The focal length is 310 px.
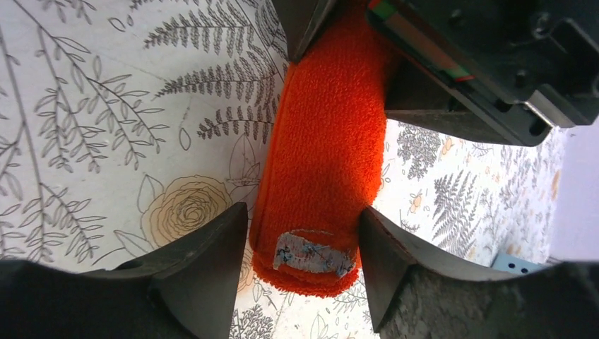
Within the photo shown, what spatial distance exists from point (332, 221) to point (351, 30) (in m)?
0.078

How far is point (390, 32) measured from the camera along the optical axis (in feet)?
0.239

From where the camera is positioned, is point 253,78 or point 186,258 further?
point 253,78

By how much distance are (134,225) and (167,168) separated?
2.6 cm

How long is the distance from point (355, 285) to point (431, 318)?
18.3 cm

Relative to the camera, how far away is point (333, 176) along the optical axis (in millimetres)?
126

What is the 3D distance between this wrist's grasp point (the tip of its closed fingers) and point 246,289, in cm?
5.9

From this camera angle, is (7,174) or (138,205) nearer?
(7,174)

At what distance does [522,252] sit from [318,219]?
1.908 feet

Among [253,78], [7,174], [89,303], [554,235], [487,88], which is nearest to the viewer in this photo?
[89,303]

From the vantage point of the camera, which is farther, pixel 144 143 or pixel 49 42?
pixel 144 143

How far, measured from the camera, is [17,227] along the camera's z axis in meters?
0.100

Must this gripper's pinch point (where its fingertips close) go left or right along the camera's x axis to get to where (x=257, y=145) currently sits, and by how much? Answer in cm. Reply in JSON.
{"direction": "left", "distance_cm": 2.1}

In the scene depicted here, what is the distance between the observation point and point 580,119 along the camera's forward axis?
7.2 cm

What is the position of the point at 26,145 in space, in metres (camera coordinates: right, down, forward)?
(-0.088, -0.009, 0.097)

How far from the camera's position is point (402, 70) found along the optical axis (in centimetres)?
12.6

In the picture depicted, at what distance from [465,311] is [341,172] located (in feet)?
0.260

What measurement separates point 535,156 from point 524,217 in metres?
0.107

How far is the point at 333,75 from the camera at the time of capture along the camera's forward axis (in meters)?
0.124

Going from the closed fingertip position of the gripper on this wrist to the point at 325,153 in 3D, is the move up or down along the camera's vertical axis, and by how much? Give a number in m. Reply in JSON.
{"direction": "up", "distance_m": 0.025}

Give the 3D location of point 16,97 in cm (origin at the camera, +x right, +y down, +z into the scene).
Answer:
(-8.7, -2.3, 9.3)

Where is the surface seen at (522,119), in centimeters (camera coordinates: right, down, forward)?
(5.8, -1.4, 8.0)

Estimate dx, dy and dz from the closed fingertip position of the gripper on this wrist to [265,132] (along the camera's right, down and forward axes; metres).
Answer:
(-0.017, -0.037, 0.002)

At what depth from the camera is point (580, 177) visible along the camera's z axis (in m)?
0.582

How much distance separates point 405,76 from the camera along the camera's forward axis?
0.122 metres

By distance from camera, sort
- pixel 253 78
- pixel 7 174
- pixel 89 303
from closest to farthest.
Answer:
pixel 89 303, pixel 7 174, pixel 253 78

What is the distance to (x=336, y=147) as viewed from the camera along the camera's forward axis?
125mm
